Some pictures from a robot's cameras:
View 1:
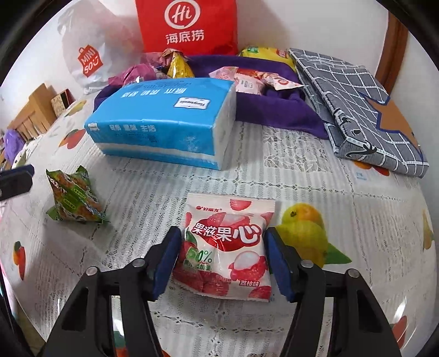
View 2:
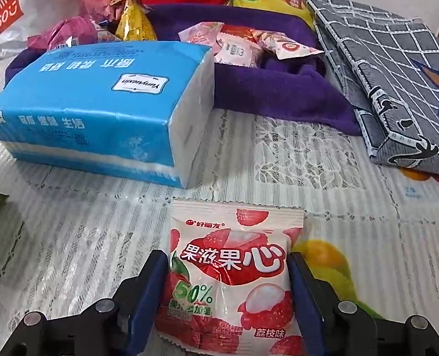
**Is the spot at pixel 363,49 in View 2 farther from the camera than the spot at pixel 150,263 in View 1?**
Yes.

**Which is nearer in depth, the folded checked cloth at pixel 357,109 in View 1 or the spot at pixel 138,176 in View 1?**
The spot at pixel 138,176 in View 1.

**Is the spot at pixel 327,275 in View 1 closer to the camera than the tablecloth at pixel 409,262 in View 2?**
Yes.

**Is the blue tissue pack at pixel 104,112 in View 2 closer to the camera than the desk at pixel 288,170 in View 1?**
Yes.

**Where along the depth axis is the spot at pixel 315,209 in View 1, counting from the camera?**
0.131 m.

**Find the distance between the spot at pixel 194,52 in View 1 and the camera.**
0.293 m.

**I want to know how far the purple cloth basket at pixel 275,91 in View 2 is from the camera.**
0.179 m.

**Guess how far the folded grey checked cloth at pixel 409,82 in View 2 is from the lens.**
0.220 m.

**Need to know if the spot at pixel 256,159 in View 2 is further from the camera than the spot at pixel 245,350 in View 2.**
Yes.

